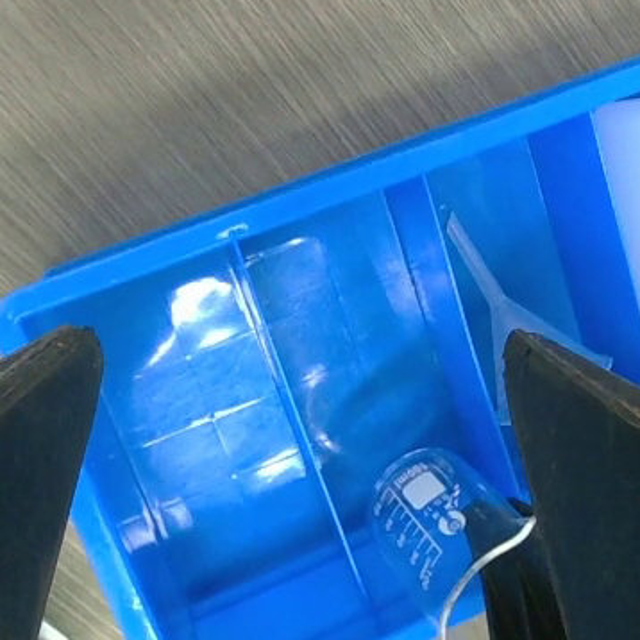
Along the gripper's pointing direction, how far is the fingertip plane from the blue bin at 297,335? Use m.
In the gripper's forward direction, the gap from the tips to the blue bin at 297,335 measures 0.112m.

